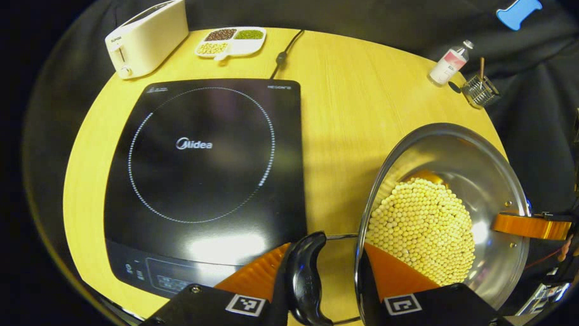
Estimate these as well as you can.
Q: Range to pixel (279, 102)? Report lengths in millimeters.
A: 278 millimeters
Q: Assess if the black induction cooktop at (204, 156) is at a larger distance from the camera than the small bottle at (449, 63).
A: Nope
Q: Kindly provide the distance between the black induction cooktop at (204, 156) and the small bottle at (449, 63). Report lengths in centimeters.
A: 56.3 centimeters
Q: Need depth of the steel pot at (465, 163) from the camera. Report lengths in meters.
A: 0.173 meters
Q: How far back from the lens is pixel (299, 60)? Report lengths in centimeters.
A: 39.0 centimeters
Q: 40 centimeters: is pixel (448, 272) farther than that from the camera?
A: Nope
